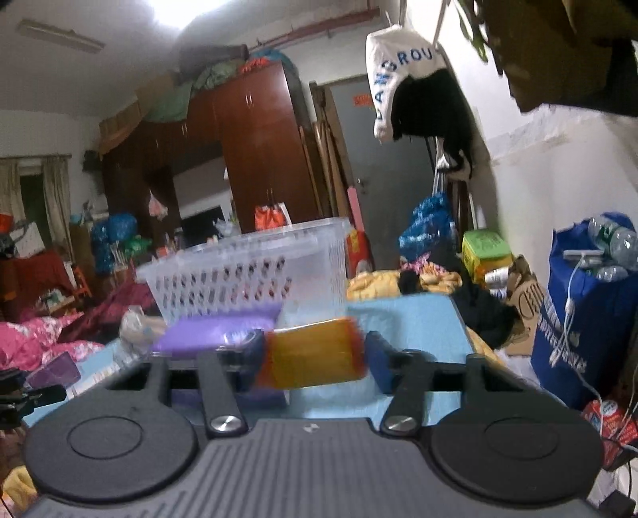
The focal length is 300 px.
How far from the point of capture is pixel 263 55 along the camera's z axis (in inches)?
94.03

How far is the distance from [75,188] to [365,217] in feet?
12.081

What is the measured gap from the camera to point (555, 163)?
53.8 cm

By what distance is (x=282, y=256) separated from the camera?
0.289 metres

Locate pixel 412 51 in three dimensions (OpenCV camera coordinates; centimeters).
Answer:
(46.7, -104.6, 111.0)

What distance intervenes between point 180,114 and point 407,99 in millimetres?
2438

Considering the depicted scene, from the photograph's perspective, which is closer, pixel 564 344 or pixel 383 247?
pixel 564 344

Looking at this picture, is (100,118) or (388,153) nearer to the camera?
(388,153)

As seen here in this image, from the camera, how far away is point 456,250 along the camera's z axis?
1.484 m

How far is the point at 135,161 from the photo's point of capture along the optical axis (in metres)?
2.824

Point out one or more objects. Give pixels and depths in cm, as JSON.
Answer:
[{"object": "tissue box", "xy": [215, 330], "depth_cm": 24.5}, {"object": "basket", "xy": [247, 271], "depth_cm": 30.5}, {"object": "orange bottle", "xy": [313, 352], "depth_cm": 13.3}]

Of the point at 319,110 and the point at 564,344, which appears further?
the point at 319,110

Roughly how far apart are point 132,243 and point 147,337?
3106 millimetres

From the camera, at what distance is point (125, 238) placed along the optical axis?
2775mm

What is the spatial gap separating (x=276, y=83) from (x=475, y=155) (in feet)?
6.349

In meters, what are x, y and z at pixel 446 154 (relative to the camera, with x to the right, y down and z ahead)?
(0.606, -0.527, 1.231)

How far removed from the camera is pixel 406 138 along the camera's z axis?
2465 mm

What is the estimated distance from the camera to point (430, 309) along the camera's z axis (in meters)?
0.356
